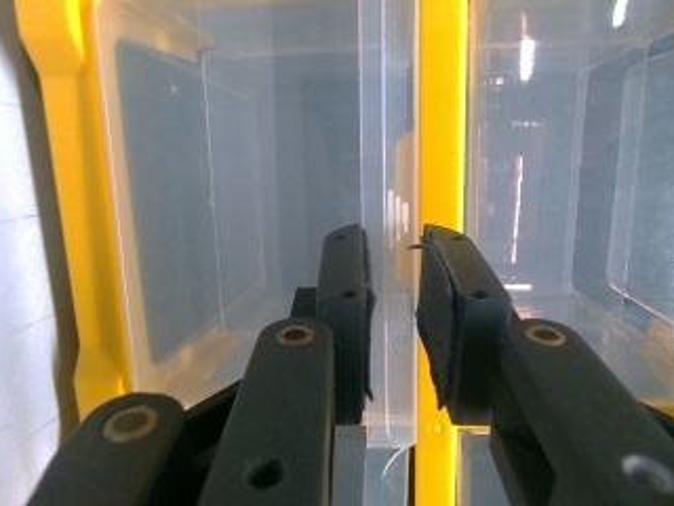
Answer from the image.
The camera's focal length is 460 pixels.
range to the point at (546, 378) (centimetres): 6.1
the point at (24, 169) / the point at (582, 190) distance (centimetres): 22.7
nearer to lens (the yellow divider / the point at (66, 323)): yellow divider
